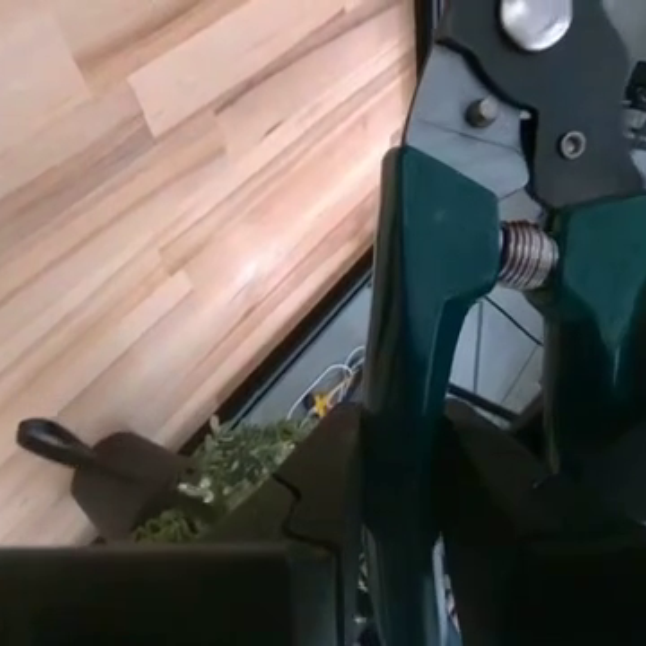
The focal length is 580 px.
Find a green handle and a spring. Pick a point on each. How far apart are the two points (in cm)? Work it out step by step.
Green handle: pixel (406, 340), depth ≈ 9.0 cm
Spring: pixel (524, 252), depth ≈ 9.3 cm
Offset in the image plane ≈ 2.4 cm
Depth offset = 9.3 - 9.0 = 0.3 cm
Total distance = sqrt(offset in the image plane^2 + depth offset^2) = sqrt(2.4^2 + 0.3^2) = 2.4 cm
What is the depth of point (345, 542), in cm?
6.4
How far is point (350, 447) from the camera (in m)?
0.08
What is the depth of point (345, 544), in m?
0.06
